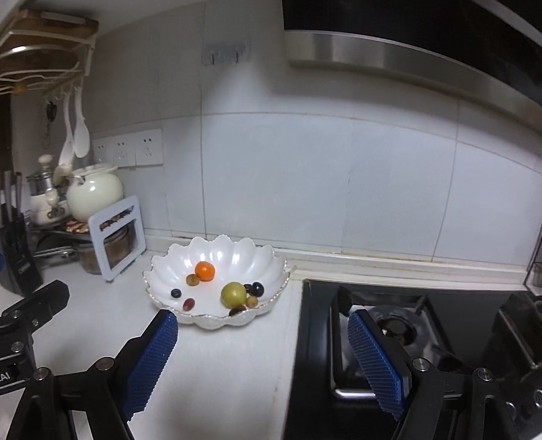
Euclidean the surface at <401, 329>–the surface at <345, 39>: 47.8 centimetres
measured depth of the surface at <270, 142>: 52.9 centimetres
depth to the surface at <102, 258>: 46.7 centimetres
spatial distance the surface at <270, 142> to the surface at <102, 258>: 45.0 centimetres
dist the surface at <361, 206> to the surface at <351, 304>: 22.9 centimetres
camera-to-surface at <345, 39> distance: 33.3 centimetres
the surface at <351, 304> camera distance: 41.6 centimetres
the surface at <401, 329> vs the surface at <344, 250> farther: the surface at <344, 250>
